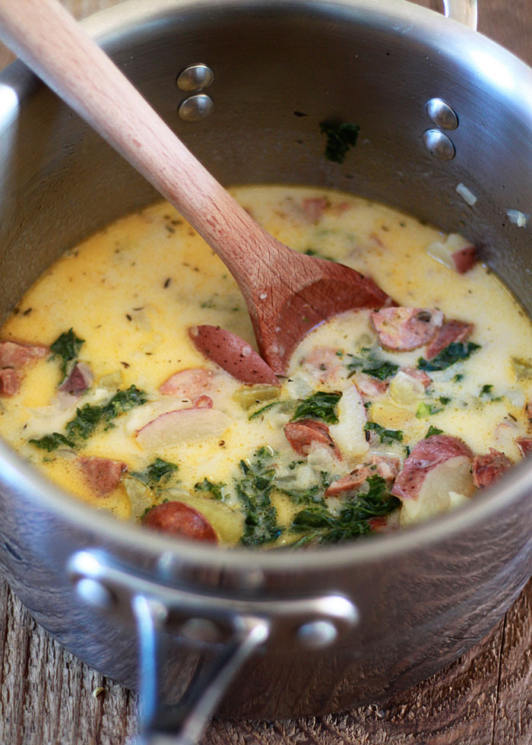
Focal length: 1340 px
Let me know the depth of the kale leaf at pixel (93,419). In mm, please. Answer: 501 mm
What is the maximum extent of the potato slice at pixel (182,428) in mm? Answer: 35 mm
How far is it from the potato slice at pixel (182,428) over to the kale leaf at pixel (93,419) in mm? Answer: 34 mm
